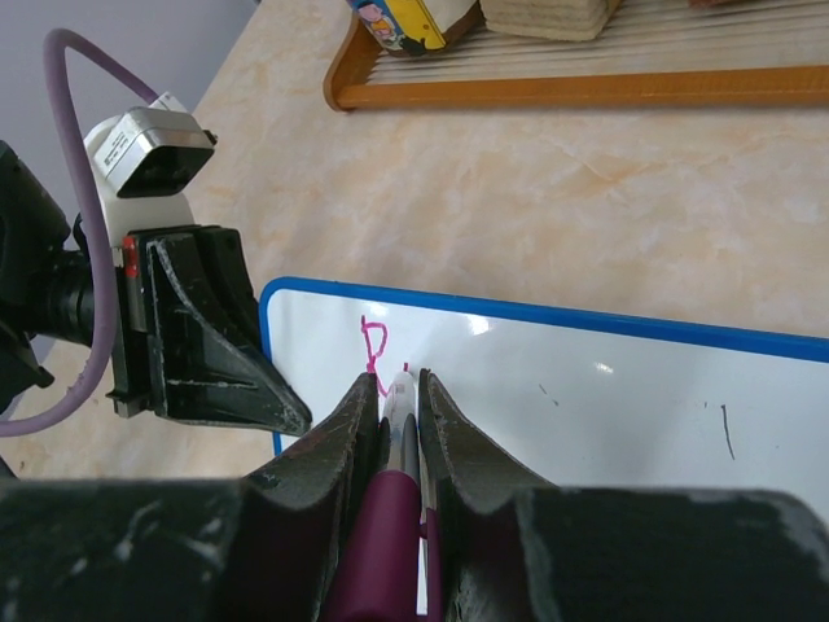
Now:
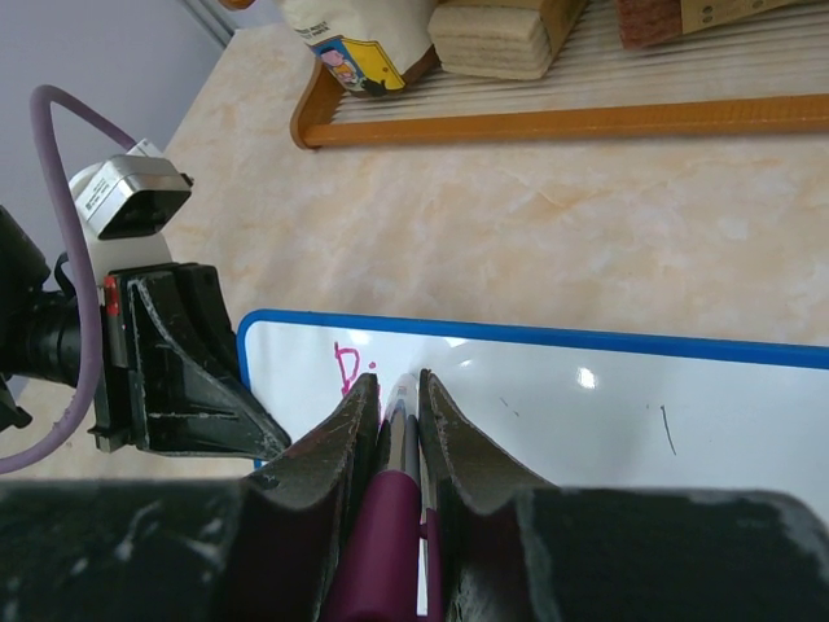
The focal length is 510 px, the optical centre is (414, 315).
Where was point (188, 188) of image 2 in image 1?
[211, 146]
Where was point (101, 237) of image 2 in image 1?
[120, 195]
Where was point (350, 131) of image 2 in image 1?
[386, 93]
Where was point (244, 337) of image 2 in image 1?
[266, 305]
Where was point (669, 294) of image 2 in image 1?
[722, 280]
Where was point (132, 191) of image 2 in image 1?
[152, 146]
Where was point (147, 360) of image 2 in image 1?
[165, 326]
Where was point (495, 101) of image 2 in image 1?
[542, 64]
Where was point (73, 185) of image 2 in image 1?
[91, 139]
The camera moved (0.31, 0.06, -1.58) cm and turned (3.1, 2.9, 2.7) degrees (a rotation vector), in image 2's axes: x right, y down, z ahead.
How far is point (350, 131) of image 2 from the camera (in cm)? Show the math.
Same point in image 1: (386, 93)
Lens distortion: small
With the camera's turn undone = (386, 93) rotated by (-3.1, -2.9, -2.7) degrees = (351, 126)
Disparity in y = 126 - 131 = -5 px, too small to triangulate
Estimated depth: about 48.9 cm
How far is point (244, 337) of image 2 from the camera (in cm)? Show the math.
Same point in image 1: (266, 305)
Lens distortion: small
With the camera's turn undone = (266, 305) rotated by (-3.1, -2.9, -2.7) degrees = (238, 340)
Disparity in x = 238 - 244 = -6 px, too small to triangulate
Estimated depth: about 27.2 cm
